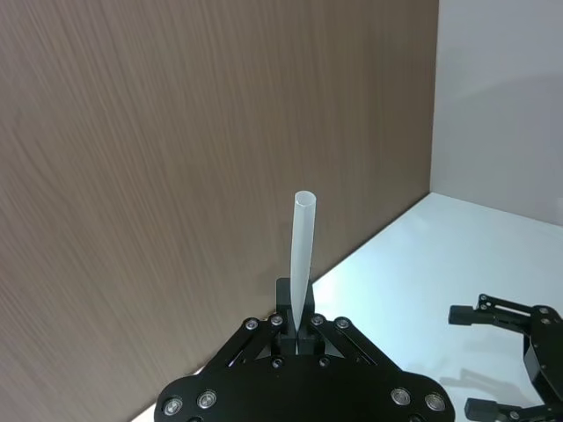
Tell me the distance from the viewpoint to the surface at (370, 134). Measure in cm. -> 60.0 cm or so.
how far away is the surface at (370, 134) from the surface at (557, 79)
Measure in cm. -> Looks like 27.6 cm.
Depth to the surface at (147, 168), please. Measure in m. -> 0.363 m, roughly.
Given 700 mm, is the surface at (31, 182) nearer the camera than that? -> Yes.
